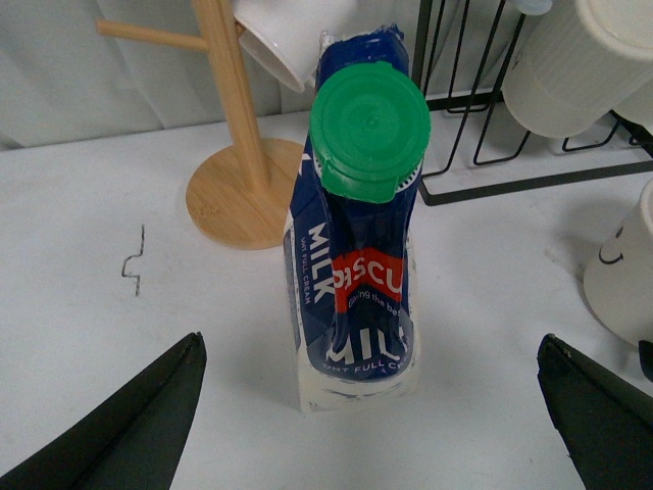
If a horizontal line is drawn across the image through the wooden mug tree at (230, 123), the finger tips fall below it.
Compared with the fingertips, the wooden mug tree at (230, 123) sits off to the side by 76 millimeters to the left.
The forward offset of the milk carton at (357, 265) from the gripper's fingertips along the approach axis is 21 millimeters.
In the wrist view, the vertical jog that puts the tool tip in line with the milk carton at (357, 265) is 8 millimeters up.
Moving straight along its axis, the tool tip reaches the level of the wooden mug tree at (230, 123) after 213 millimeters.
